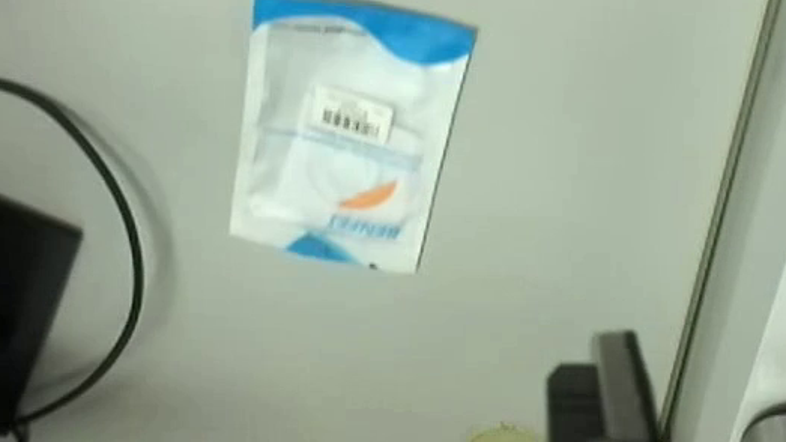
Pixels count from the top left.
Width-wise, the blue-and-white packet at pixel (350, 145) comes in at 14.1 cm.
The range from the camera to the blue-and-white packet at pixel (350, 145) is 75.8 cm.
